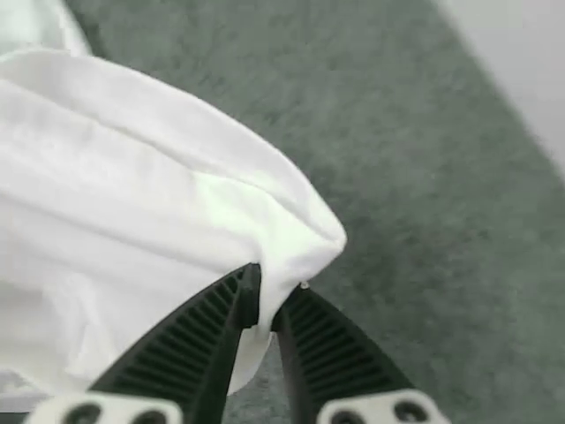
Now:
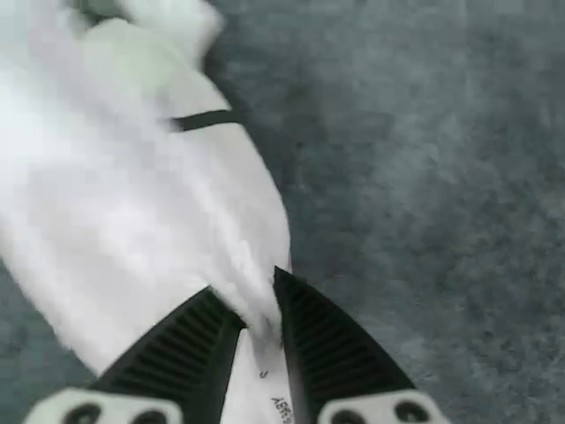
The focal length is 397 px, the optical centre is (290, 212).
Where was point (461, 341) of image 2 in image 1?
hidden
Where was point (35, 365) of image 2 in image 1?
out of view
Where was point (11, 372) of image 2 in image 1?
out of view
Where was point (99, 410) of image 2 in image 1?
on the gripper
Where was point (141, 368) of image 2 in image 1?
on the gripper
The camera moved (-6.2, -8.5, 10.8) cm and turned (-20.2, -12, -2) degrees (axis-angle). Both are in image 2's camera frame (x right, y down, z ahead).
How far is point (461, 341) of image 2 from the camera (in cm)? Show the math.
Match in image 1: hidden, so can't triangulate
Depth ~ 16.7 cm
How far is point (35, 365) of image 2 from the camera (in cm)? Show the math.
Match in image 1: out of view, so can't triangulate
Depth ~ 16.9 cm
